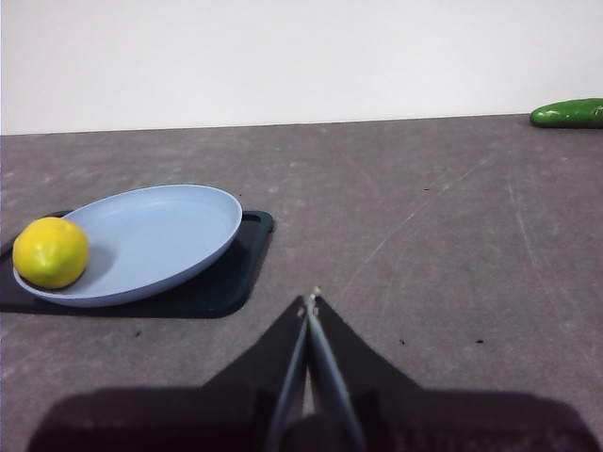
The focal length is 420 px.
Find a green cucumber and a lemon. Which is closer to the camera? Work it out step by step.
Green cucumber: pixel (567, 113), depth: about 64.8 cm
Lemon: pixel (50, 250), depth: about 33.8 cm
Compare the depths: 33.8 < 64.8
Closer to the camera: lemon
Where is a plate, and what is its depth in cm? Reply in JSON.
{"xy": [161, 236], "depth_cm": 42.6}
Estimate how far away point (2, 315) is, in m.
0.353
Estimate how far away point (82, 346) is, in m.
0.318
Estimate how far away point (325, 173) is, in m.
0.568
